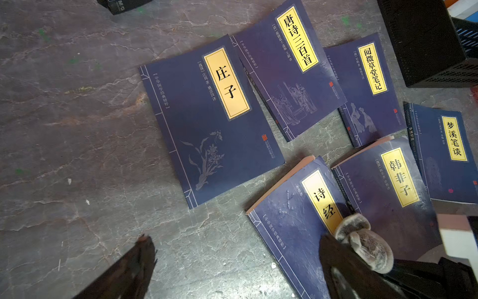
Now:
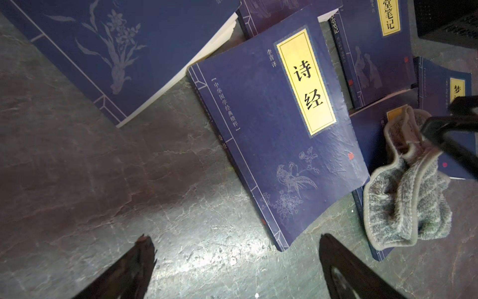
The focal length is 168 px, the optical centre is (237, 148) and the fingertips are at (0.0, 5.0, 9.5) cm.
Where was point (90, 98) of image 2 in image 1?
[183, 189]
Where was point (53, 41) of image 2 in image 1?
[178, 154]
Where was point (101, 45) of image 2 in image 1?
[200, 161]
